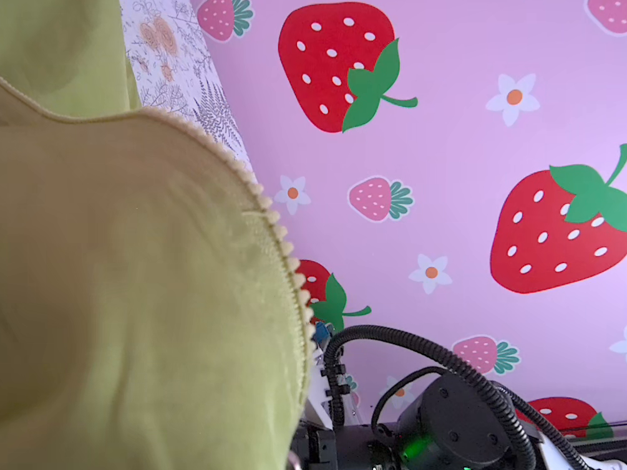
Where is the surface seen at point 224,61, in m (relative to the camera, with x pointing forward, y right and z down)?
(0.687, -0.151, -0.264)

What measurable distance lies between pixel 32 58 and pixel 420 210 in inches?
22.00

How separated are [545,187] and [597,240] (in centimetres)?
10.1

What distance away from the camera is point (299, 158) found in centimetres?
69.7

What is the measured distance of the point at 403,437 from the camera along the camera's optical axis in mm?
318

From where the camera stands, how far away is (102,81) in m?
0.255

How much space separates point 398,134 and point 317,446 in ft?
1.561

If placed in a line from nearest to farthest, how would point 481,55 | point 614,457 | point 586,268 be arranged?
point 614,457 < point 481,55 < point 586,268

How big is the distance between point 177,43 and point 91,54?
0.314 m

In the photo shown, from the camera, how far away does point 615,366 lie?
67.7cm

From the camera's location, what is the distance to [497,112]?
2.044 feet

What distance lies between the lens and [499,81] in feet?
2.014

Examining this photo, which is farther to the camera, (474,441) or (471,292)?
(471,292)

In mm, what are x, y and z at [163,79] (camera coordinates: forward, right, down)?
(470, -174, -164)

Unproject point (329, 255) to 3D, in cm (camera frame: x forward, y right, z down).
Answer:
(72.7, 2.1, 3.7)

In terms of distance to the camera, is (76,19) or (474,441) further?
(474,441)

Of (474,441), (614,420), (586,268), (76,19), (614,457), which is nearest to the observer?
(76,19)

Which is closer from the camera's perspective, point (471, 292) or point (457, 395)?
point (457, 395)

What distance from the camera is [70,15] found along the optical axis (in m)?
0.239

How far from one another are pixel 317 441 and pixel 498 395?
0.125 metres

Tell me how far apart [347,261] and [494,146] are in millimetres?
271

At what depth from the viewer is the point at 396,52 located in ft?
2.071

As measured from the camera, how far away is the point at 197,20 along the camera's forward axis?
24.16 inches
